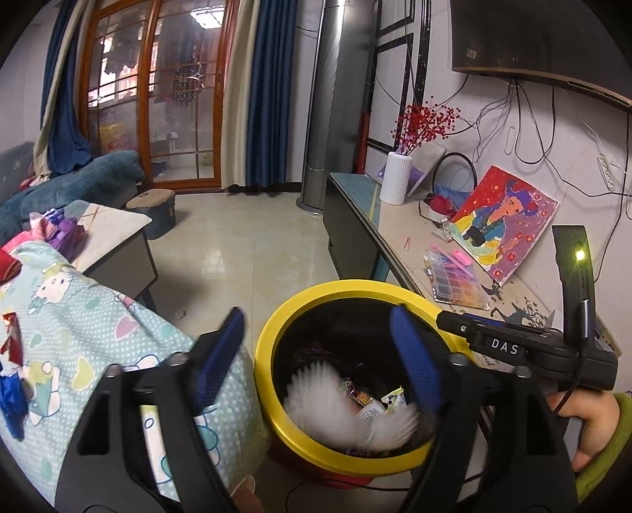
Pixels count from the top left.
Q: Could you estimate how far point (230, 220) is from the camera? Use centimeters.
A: ~156.5 cm
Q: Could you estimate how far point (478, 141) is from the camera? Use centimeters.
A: ~65.6 cm
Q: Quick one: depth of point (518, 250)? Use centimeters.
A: ~48.0 cm
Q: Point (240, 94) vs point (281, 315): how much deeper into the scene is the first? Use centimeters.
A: ~116.3 cm
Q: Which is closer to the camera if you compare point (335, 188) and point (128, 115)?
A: Point (335, 188)
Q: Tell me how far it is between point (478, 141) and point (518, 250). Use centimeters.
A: ~42.8 cm
